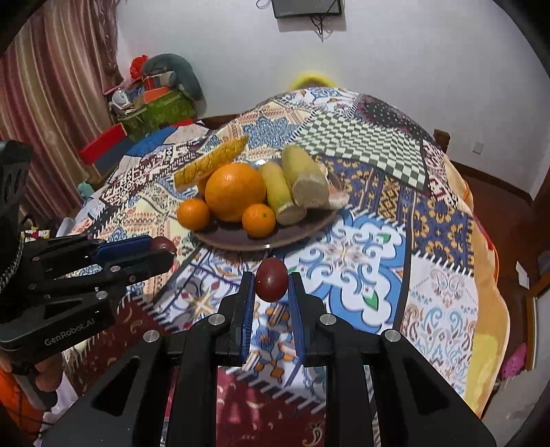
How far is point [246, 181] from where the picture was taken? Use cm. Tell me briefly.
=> In this image, the depth of point [246, 181] is roughly 21.0 centimetres.
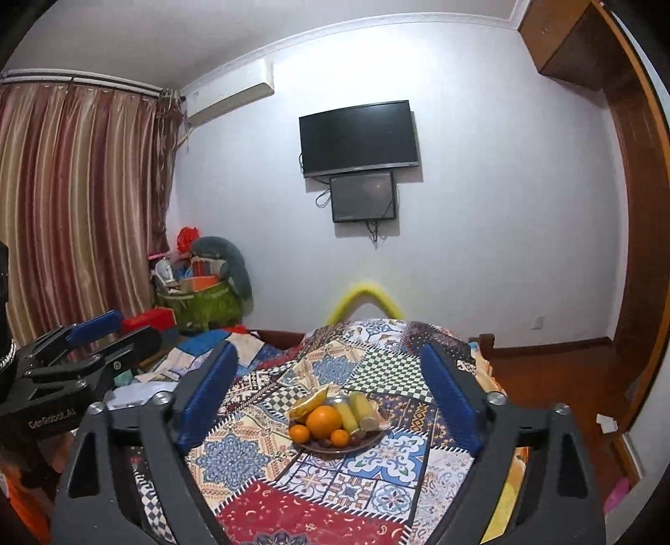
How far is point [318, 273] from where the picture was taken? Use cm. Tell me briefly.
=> In this image, the depth of point [318, 273] is roughly 176.1 centimetres.
